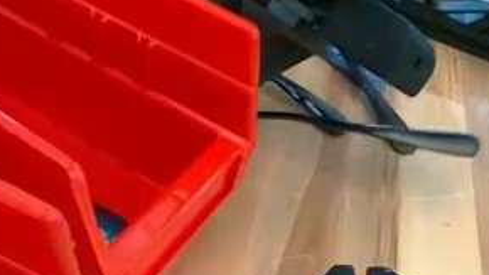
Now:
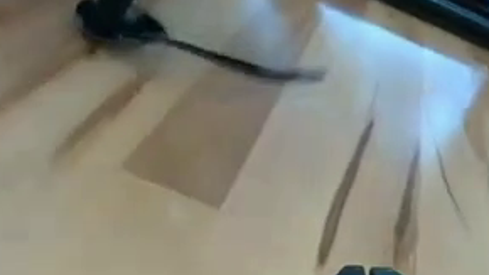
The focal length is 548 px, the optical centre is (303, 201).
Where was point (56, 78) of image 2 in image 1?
out of view
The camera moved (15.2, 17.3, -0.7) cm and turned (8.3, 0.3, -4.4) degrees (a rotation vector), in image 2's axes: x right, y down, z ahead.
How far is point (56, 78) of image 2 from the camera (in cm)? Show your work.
In image 1: out of view, so can't triangulate
Estimated depth ≈ 25.5 cm
